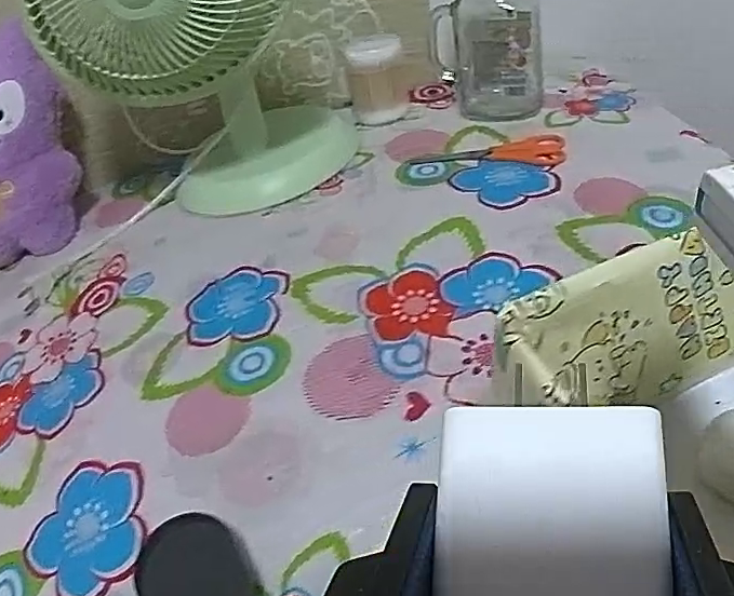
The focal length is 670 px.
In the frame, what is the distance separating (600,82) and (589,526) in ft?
2.002

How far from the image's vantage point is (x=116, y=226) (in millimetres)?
585

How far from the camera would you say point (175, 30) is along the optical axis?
1.356 ft

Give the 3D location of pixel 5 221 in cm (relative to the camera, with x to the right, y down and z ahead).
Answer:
(-34.3, -7.2, 55.3)

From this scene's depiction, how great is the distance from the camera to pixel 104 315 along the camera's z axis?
47.6cm

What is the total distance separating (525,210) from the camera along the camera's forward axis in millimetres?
452

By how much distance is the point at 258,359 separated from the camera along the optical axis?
15.53 inches

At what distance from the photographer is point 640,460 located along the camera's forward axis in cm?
9.9

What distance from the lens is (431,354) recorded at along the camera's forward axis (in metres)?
0.363

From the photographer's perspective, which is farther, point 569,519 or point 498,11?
point 498,11

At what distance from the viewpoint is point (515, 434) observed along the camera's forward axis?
0.354 ft

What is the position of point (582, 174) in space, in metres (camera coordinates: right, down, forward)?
(0.159, -0.095, 0.478)

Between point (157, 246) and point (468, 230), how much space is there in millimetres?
259

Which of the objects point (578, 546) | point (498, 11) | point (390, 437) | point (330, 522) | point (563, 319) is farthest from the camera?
point (498, 11)

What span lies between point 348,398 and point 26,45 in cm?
47.1

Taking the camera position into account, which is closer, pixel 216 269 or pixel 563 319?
pixel 563 319

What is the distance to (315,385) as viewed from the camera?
0.365 m

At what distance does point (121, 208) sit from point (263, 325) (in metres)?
0.279

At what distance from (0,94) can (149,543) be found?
0.454m

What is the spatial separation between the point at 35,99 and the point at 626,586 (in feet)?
2.017

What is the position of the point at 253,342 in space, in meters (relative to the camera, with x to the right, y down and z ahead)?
(-0.071, 0.027, 0.407)

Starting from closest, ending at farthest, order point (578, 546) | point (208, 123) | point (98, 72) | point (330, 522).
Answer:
point (578, 546) → point (330, 522) → point (98, 72) → point (208, 123)

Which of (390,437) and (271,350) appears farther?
(271,350)
